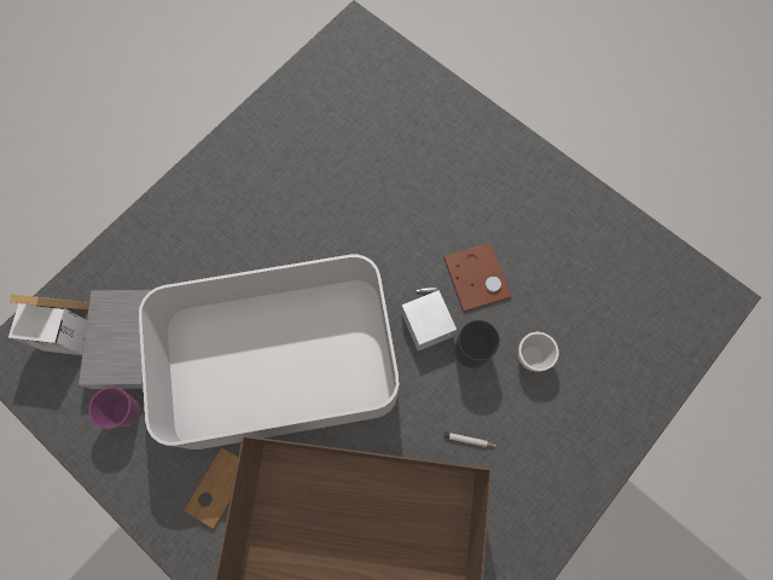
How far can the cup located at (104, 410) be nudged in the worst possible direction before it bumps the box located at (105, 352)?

1.0 centimeters

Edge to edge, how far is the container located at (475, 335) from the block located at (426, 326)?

0.9 centimeters

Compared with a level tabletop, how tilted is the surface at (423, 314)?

0°

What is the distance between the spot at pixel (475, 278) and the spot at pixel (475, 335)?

11.0 centimeters

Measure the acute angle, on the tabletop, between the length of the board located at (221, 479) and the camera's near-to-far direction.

29°

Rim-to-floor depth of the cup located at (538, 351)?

5.3 centimeters

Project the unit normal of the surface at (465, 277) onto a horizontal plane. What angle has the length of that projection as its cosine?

89°

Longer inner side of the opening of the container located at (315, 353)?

39.9 centimeters

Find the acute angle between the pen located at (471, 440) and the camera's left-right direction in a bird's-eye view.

12°

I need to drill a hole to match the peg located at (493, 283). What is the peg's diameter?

2.9 centimeters

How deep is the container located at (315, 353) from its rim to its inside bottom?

13.0 centimeters

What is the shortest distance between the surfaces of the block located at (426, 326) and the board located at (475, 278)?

3.6 centimeters

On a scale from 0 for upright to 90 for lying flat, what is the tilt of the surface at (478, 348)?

90°

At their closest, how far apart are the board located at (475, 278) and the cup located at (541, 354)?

9.0 centimeters

